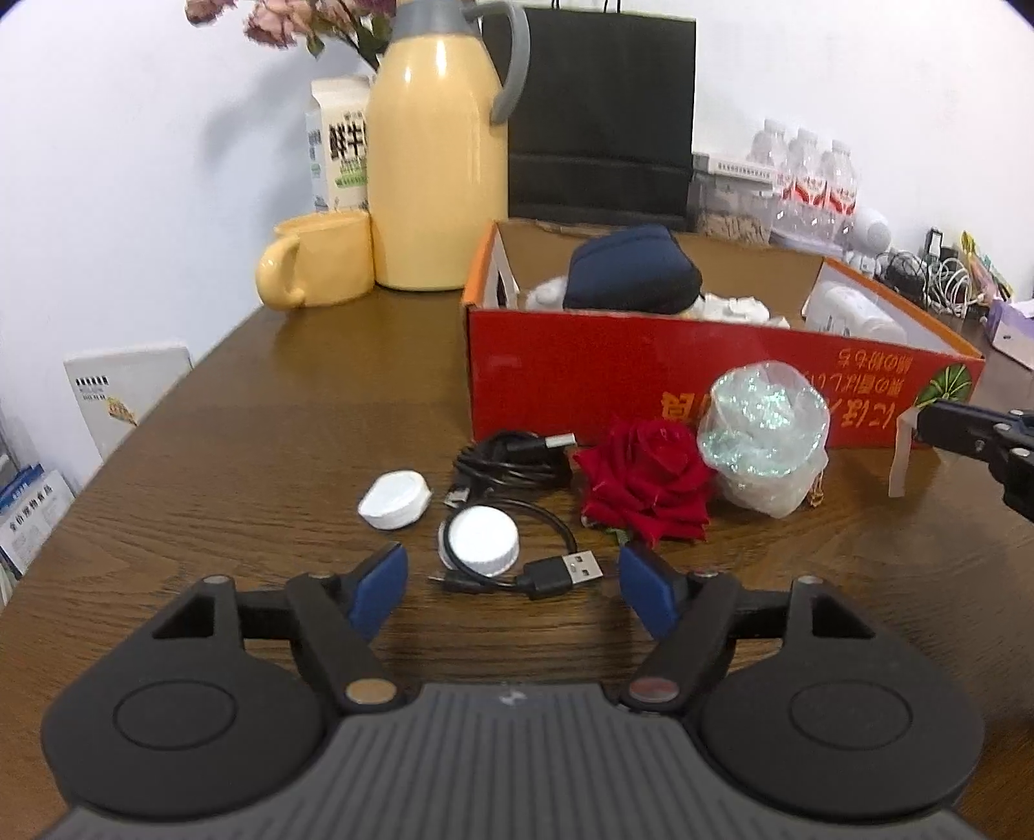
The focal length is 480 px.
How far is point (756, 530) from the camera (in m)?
0.19
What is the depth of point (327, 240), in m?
0.39
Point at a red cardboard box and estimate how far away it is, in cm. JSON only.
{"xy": [647, 362], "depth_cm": 20.4}
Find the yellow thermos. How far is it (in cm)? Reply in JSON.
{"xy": [440, 162], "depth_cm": 37.5}
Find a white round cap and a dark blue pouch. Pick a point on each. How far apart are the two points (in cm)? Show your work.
White round cap: at (482, 543), depth ≈ 17.1 cm
Dark blue pouch: at (634, 272), depth ≈ 21.7 cm
Gap in the image plane ≈ 13.5 cm
Depth gap = 21.7 - 17.1 = 4.6 cm
Total distance = sqrt(gap in the image plane^2 + depth gap^2) = sqrt(13.5^2 + 4.6^2) = 14.3 cm
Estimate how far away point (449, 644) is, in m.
0.15
